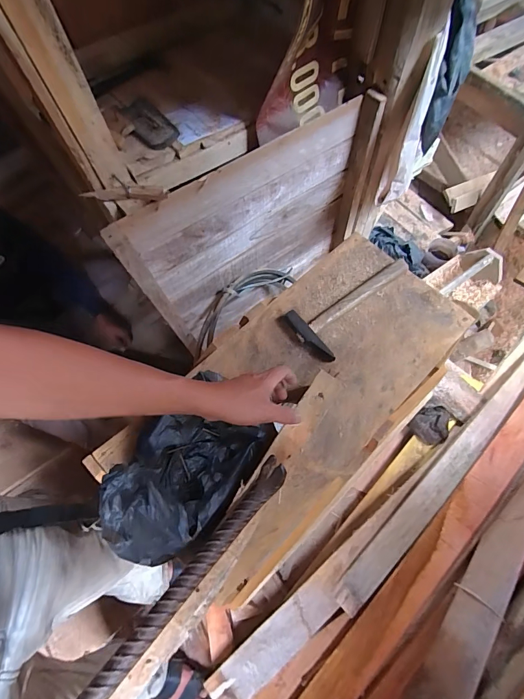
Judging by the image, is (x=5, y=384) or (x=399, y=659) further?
(x=399, y=659)

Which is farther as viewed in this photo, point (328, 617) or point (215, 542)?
point (328, 617)

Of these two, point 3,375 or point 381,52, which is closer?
point 3,375

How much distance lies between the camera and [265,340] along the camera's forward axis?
0.68 metres

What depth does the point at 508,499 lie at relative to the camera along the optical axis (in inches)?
37.92

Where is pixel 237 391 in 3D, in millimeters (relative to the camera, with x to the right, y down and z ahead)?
(-29, 49, 440)

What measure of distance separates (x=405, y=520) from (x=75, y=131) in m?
1.13

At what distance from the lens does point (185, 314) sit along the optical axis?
1.01 meters

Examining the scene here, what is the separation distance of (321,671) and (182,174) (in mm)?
1152

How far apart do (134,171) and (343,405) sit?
0.56 m

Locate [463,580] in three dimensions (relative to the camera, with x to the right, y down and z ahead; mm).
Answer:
(481, 552, 898)

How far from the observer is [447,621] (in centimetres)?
85.4

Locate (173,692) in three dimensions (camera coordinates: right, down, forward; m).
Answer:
(-0.217, 0.837, 0.935)

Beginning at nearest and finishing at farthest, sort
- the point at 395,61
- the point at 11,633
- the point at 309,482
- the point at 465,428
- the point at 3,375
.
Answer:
the point at 3,375
the point at 11,633
the point at 309,482
the point at 395,61
the point at 465,428

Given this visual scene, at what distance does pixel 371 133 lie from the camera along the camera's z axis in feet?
2.56

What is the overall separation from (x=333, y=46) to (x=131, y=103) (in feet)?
1.34

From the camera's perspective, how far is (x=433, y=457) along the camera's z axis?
106.8 cm

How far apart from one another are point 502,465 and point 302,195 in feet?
2.93

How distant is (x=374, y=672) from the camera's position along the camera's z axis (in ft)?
2.82

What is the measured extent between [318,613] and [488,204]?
6.009 feet

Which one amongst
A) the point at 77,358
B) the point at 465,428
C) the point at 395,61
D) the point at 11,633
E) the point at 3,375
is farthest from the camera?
the point at 465,428

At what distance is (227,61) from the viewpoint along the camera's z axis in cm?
86.0

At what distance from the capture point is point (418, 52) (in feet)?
2.07
